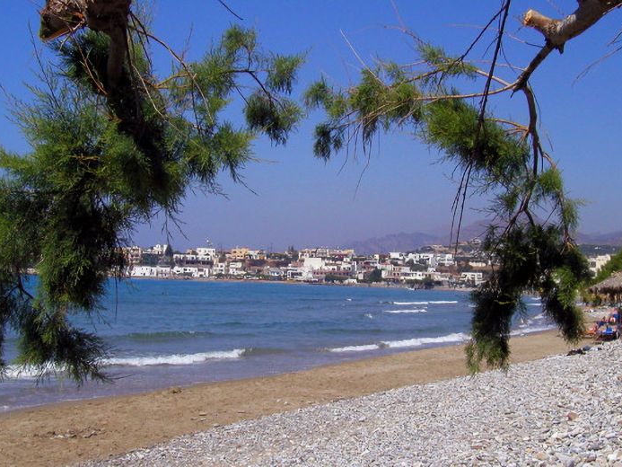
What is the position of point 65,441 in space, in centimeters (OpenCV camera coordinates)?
(-344, 292, 828)

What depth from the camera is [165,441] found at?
830 centimetres

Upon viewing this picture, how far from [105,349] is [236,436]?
273 inches

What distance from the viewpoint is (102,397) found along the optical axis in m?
10.9

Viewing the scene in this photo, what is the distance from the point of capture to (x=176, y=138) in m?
1.51

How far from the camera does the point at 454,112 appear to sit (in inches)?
71.0

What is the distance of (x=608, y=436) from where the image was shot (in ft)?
13.1

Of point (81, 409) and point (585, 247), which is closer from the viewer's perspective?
point (585, 247)

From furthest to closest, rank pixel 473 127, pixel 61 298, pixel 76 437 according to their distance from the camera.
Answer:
pixel 76 437 → pixel 473 127 → pixel 61 298

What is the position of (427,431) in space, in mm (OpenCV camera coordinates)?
(1312, 2225, 6579)

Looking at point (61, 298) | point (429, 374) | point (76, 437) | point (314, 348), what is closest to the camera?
point (61, 298)

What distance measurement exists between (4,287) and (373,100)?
50.6 inches

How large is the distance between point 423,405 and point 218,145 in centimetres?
786

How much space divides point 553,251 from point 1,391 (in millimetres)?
11698

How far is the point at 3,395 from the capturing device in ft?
35.3

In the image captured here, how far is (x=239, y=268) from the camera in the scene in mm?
59964

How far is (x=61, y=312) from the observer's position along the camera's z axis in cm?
155

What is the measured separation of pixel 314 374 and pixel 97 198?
41.2 ft

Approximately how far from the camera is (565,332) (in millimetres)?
2167

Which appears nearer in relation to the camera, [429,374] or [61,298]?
[61,298]

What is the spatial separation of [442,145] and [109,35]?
3.28ft

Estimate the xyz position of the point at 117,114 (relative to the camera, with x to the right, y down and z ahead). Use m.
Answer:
(-0.50, -0.31, 1.51)

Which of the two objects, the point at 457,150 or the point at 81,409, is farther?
the point at 81,409
